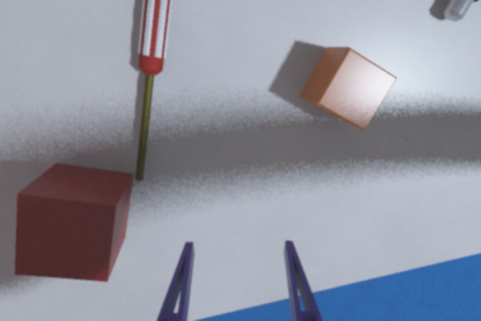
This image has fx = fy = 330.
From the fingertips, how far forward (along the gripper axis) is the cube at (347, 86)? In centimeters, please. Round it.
Approximately 7 centimeters
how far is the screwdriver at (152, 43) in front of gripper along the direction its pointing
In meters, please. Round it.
Approximately 0.09 meters
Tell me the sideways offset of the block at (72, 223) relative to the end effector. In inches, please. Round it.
Left: 3 inches
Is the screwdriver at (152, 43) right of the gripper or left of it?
Left
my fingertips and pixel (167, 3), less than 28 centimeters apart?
Yes
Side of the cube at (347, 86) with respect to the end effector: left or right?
Right
